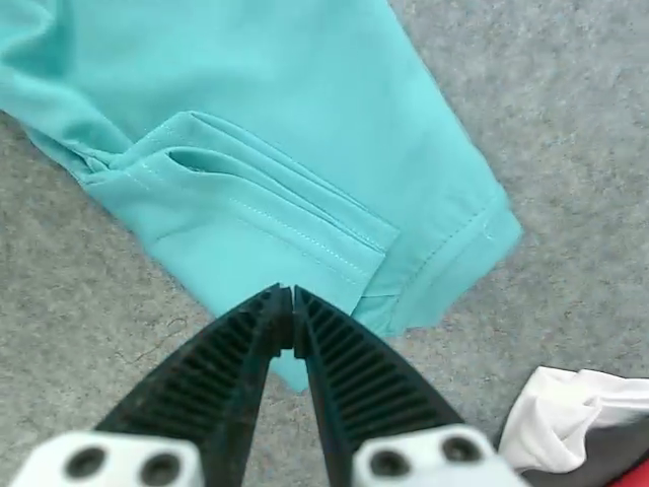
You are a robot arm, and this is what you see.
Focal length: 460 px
1. Give the 3D distance separating the white shirt near (568, 416) and the teal shirt near (255, 122). Tell me briefly.
About 8.3 in apart.
2. Depth-wise, the teal shirt near (255, 122) or the white shirt near (568, 416): which comes first? Tell me briefly.
the teal shirt
3. the depth at the point at (274, 210)? Answer in a sentence.
It's about 7.9 in away.
4. Would the point at (496, 118) be more than 6 in from the camera in this shot?
Yes
